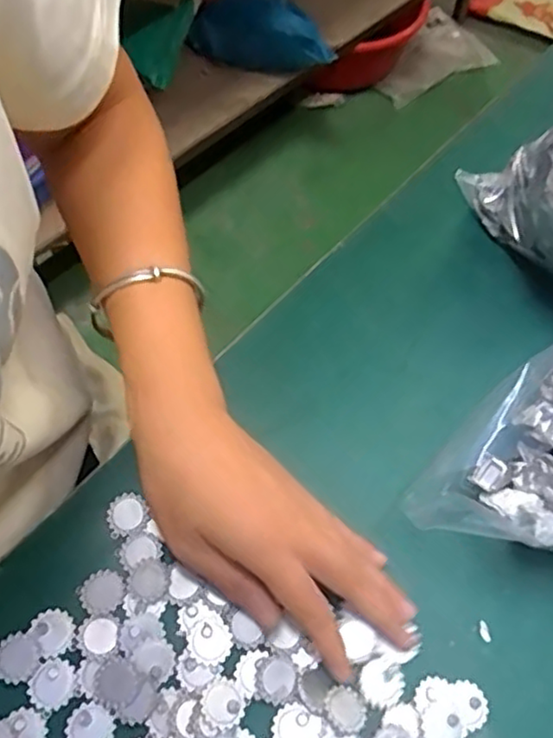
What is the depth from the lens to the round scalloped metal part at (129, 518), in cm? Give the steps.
Opposite edges: (124, 493), (124, 537)
Actual size across the view ≈ 2.3 cm
Size in the image = 537 - 493 = 44 px
Focal length ≈ 660 px
Depth = focal length · actual size / size in the image = 660 · 2.3 / 44 = 34.5 cm
